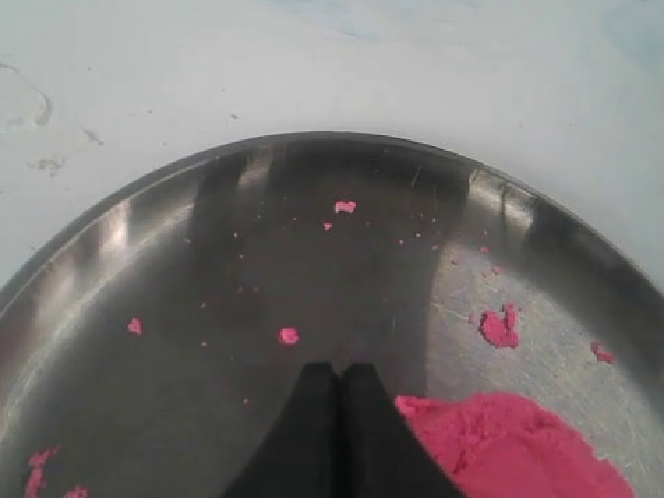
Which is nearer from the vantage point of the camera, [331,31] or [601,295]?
[601,295]

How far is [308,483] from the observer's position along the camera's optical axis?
80 mm

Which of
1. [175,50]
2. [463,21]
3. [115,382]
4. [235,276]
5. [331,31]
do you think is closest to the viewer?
[115,382]

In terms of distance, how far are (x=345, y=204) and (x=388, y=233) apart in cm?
1.8

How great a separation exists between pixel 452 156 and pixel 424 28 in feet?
0.283

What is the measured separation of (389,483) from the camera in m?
0.080

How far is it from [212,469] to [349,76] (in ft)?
0.509

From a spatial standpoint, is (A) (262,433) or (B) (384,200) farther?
(B) (384,200)

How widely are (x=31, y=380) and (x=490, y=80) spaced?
8.76 inches

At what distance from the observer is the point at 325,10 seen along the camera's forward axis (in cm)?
27.6

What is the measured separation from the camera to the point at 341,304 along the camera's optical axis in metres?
0.208

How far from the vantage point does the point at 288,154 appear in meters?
0.215

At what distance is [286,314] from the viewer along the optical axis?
199 millimetres

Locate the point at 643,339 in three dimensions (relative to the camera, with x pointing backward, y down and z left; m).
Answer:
(-0.247, 0.032, -0.111)

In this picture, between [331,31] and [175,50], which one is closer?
[175,50]

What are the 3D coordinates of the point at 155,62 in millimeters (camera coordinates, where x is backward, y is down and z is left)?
(-225, -61, 58)

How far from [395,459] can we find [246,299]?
4.52 inches

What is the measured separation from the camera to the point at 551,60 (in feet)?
1.078

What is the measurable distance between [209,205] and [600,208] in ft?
0.564

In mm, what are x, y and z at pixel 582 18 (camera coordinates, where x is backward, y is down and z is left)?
(-362, -122, -132)

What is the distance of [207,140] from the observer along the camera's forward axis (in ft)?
0.714

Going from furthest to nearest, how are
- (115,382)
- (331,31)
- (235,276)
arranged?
(331,31), (235,276), (115,382)

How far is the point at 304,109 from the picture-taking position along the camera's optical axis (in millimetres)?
243
